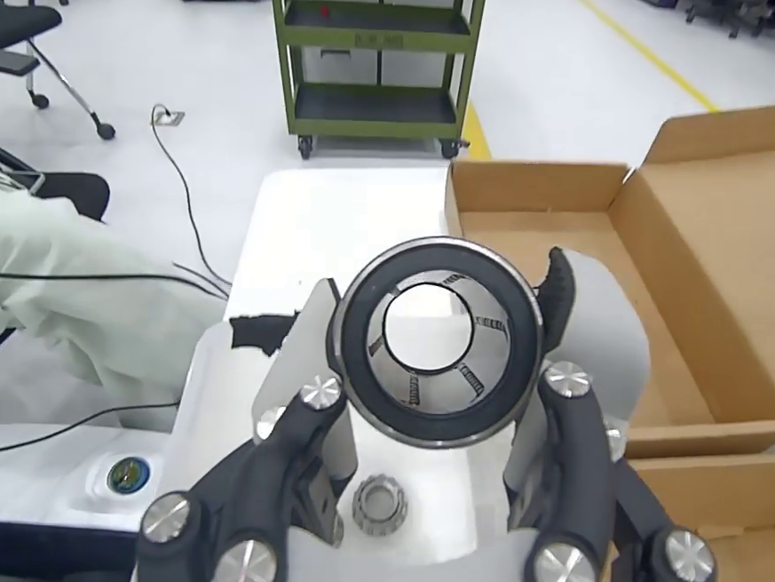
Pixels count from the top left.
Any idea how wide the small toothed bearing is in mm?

38 mm

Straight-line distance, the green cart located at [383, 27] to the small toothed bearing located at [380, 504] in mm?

1510 mm

